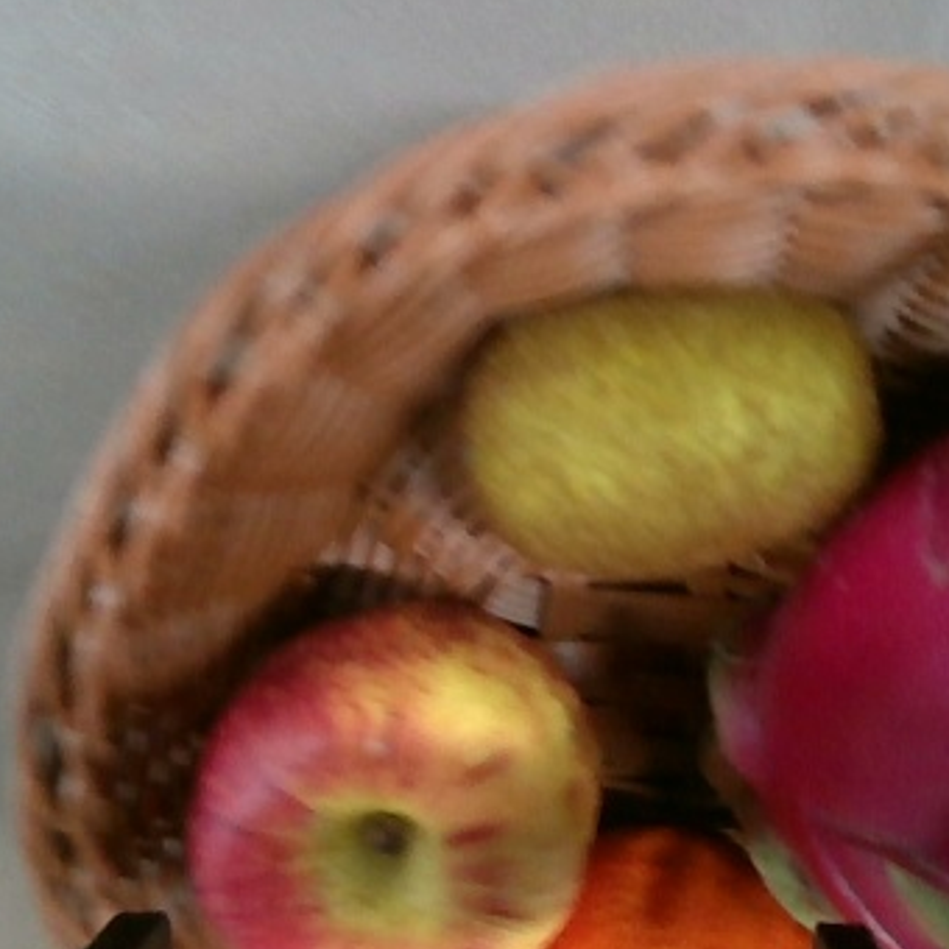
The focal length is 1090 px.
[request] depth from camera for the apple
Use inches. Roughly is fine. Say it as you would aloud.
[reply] seven inches
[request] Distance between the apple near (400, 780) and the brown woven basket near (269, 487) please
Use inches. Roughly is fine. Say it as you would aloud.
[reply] two inches
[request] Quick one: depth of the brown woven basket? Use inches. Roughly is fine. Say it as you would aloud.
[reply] seven inches
